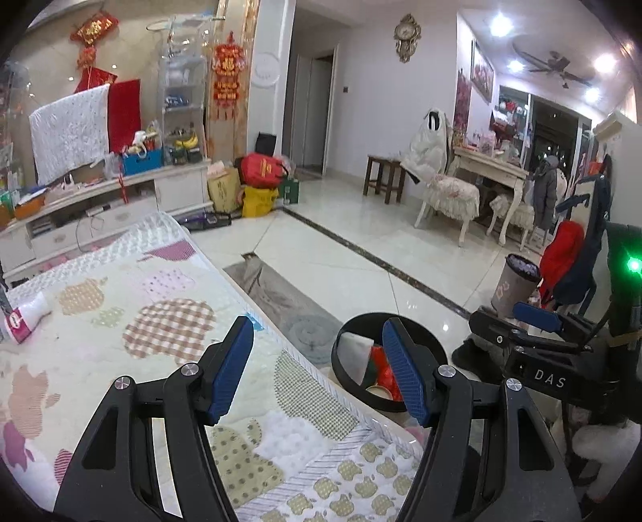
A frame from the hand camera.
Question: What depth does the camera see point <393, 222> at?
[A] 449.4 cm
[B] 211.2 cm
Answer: B

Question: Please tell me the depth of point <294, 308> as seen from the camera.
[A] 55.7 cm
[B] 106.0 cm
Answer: B

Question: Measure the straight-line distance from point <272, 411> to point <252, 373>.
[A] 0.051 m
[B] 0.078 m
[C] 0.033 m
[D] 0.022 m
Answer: A

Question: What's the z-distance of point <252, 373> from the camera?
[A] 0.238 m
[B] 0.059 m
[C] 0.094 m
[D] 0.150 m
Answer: A

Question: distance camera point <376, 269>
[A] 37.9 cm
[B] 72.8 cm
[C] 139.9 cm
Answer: C

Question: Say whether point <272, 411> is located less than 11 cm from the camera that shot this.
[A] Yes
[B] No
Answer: B

